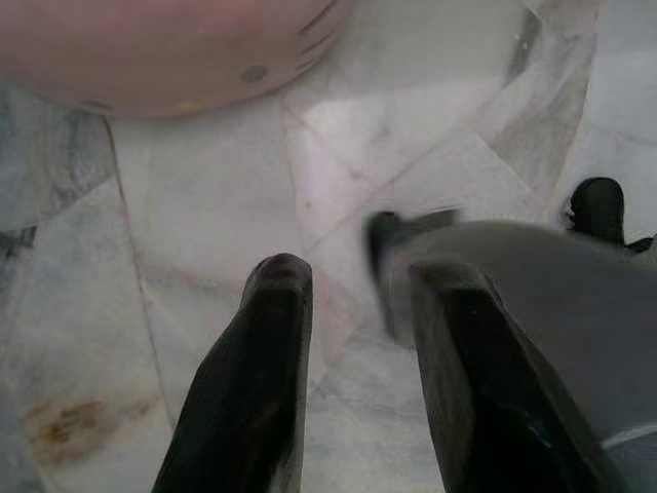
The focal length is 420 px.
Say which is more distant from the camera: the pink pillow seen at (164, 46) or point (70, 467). point (70, 467)
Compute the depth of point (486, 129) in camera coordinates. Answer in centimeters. 58.5 cm
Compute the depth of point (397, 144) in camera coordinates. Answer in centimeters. 59.3 cm
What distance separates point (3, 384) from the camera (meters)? 0.673 m
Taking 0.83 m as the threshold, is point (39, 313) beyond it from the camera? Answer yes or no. no
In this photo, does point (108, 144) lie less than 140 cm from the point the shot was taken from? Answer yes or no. yes
